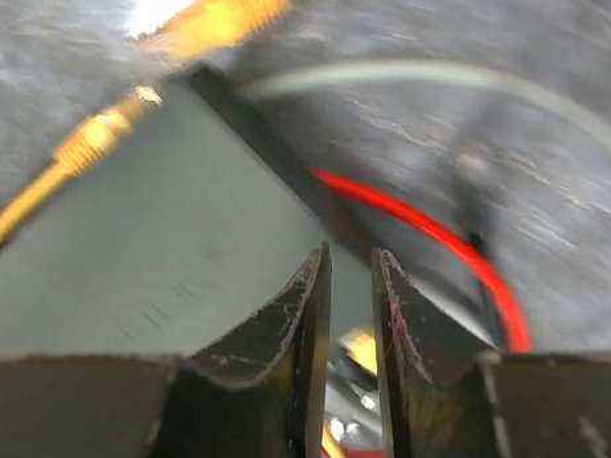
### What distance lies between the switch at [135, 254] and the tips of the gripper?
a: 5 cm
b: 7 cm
b

